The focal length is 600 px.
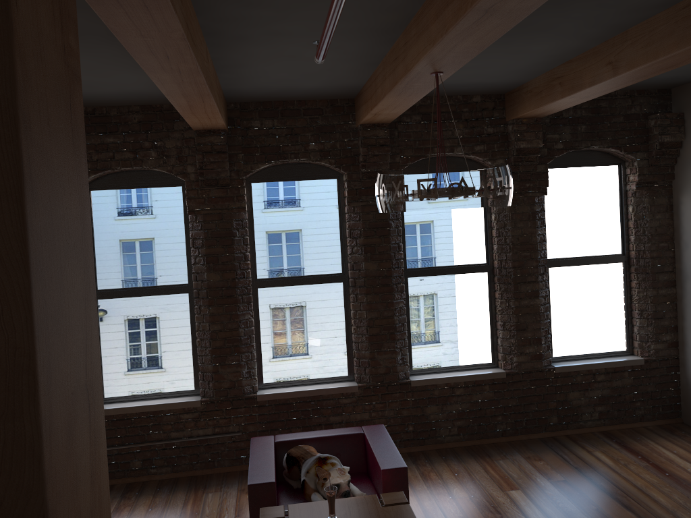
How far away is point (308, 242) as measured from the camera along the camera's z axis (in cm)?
578

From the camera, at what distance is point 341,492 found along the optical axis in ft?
13.0

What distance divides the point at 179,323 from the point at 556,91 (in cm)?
389

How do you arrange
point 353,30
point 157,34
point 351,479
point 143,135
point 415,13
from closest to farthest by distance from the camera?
1. point 157,34
2. point 415,13
3. point 353,30
4. point 351,479
5. point 143,135

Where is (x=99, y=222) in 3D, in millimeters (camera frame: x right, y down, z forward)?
(-2275, -85, 5530)

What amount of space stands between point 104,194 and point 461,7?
409cm

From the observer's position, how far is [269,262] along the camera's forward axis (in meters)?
5.74

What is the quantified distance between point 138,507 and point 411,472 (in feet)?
7.61

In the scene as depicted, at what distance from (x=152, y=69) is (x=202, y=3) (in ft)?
1.47

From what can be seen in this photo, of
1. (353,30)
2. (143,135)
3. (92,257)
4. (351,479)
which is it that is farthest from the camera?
(143,135)

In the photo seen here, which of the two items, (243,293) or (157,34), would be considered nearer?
(157,34)

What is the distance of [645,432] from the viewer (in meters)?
5.89

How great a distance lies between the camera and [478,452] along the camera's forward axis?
565 centimetres

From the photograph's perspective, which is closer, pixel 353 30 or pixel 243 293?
pixel 353 30

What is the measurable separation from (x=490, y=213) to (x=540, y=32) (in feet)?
8.14

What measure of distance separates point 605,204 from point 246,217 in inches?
144

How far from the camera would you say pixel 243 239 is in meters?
5.56

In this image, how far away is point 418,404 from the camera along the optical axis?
576 cm

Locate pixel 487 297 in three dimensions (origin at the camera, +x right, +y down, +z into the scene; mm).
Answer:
(1428, 661, 6008)

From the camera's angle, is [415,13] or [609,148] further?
[609,148]

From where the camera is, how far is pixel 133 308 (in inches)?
219

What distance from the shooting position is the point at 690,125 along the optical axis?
18.9ft

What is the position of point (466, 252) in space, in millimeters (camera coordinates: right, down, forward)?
(1215, 213, 5995)
